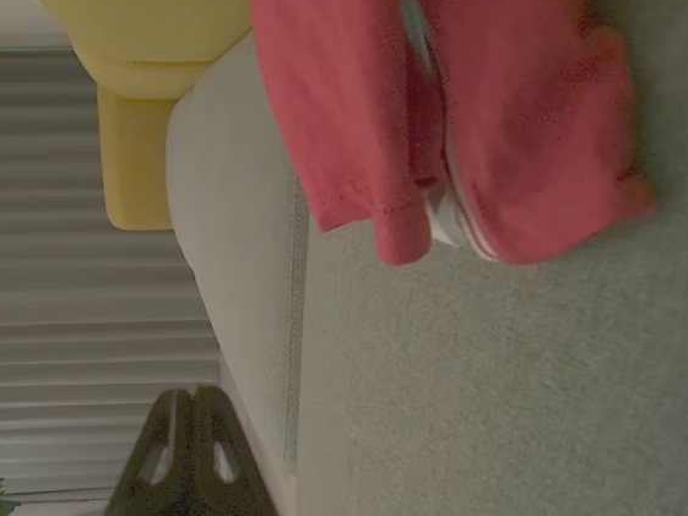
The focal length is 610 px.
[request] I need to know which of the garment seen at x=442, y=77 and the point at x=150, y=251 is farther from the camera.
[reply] point at x=150, y=251
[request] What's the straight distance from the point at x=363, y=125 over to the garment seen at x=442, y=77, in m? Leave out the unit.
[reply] 0.02
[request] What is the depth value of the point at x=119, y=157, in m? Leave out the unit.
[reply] 2.80
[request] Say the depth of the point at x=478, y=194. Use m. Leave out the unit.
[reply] 0.17
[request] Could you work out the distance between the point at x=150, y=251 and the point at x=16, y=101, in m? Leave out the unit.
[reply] 1.19
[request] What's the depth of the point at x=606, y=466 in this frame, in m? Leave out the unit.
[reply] 0.16
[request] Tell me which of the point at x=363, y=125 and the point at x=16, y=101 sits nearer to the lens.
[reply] point at x=363, y=125
